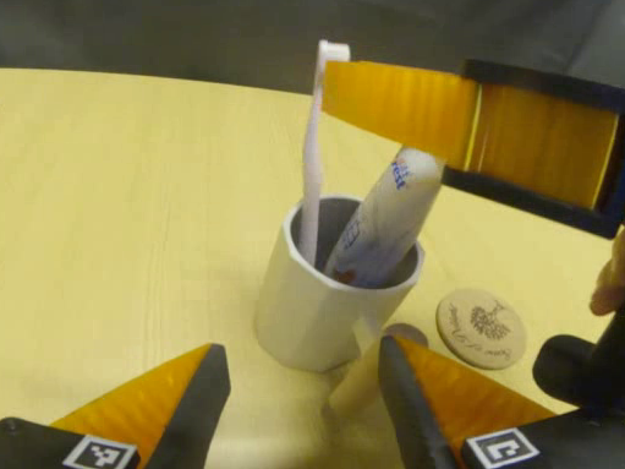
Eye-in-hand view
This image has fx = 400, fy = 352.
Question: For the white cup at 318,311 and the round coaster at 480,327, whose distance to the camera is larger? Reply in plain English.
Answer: It would be the round coaster.

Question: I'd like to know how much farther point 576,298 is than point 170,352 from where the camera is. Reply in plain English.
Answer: 0.160 m behind.

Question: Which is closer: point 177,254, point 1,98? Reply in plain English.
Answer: Point 177,254 is closer to the camera.

